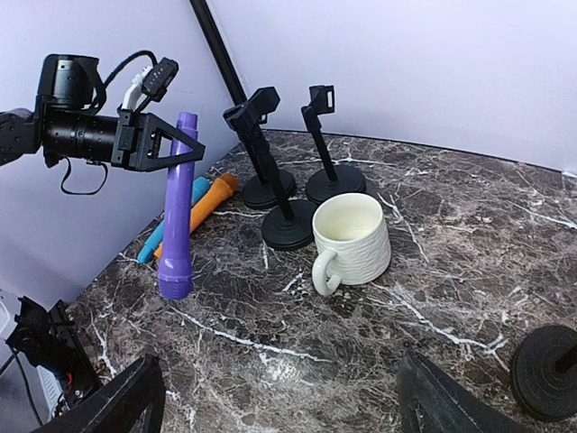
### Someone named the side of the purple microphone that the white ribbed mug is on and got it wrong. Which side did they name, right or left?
left

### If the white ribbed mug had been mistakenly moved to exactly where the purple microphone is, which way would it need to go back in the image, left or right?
right

